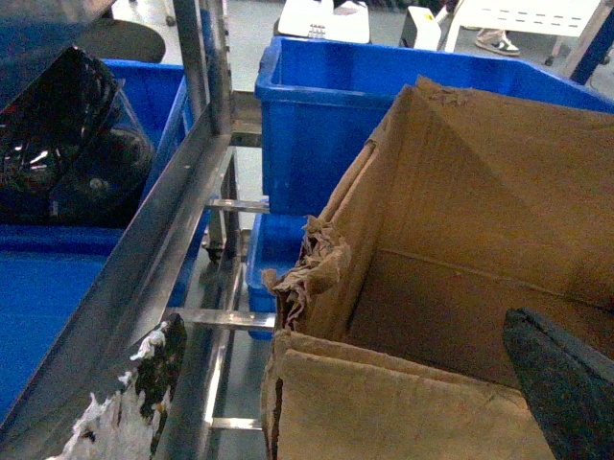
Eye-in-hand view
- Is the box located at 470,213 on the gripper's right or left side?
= right
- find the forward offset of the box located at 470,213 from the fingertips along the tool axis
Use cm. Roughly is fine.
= 29
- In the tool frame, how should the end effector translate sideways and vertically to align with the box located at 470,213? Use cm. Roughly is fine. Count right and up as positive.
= 16, -12
